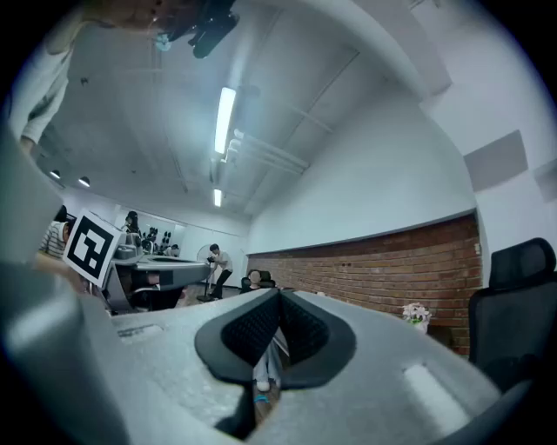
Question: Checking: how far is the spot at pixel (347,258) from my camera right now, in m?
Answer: 1.226 m.

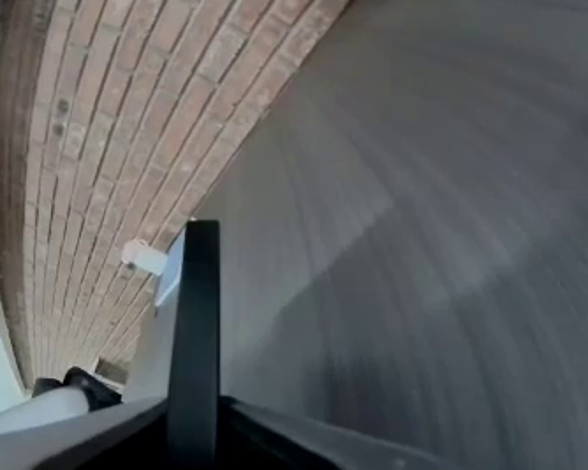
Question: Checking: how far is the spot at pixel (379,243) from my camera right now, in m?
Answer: 0.189 m.

